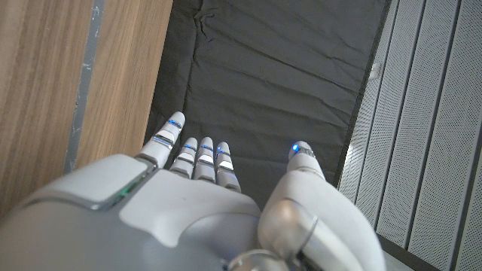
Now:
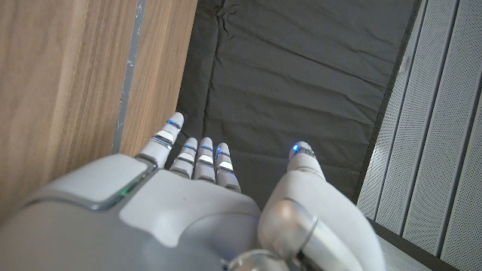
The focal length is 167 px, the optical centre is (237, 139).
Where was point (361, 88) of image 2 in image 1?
[335, 93]
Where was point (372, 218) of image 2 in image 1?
hidden
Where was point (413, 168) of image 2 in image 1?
[385, 167]
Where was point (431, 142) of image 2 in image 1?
[400, 143]
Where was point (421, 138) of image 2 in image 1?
[391, 139]
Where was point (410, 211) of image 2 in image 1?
[382, 207]
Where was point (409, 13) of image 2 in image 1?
[377, 24]
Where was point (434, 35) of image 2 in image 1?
[402, 44]
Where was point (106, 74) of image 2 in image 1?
[55, 78]
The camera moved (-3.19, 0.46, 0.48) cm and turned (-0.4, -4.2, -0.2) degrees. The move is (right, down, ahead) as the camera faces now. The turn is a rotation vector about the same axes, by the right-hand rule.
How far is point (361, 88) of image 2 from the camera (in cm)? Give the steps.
Same point in image 1: (335, 93)
Lens distortion: small
Corrected for the turn = (335, 93) rotated by (0.4, 4.2, 0.2) degrees = (353, 90)
Shift in x = 353 - 361 = -8 px, too small to triangulate
Estimated depth ≈ 69.6 cm
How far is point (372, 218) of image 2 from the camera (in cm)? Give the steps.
Same point in image 1: hidden, so can't triangulate
Estimated depth ≈ 132.9 cm
